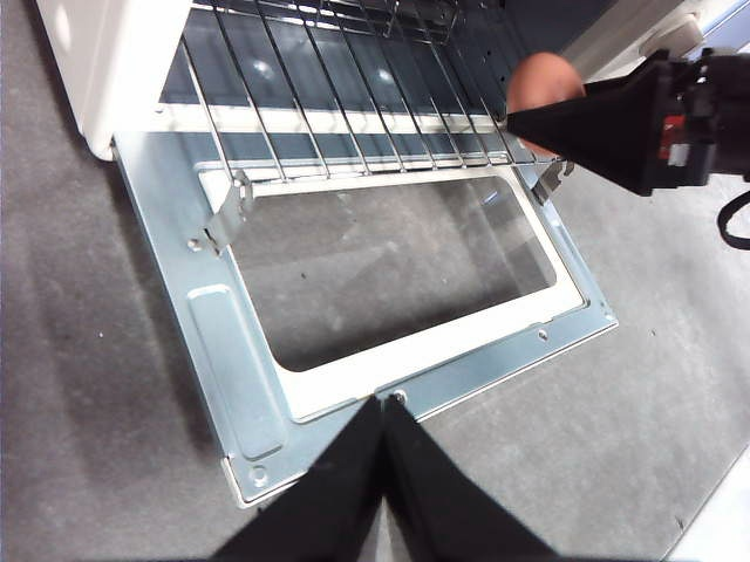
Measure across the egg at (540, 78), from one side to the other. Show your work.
Actual size ~ 3.2 cm
Edge pixels: (534, 54), (547, 103)
Size in the image = sqrt((547 - 534)**2 + (103 - 54)**2) = 51 px
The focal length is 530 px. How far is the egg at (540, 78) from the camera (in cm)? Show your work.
Depth = focal length * actual size / size in the image = 530 * 3.2 / 51 = 33.3 cm
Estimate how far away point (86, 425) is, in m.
0.213
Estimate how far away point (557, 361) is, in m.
0.394
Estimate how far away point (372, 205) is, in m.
0.357
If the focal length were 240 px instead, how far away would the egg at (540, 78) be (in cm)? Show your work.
Depth = focal length * actual size / size in the image = 240 * 3.2 / 51 = 15.1 cm
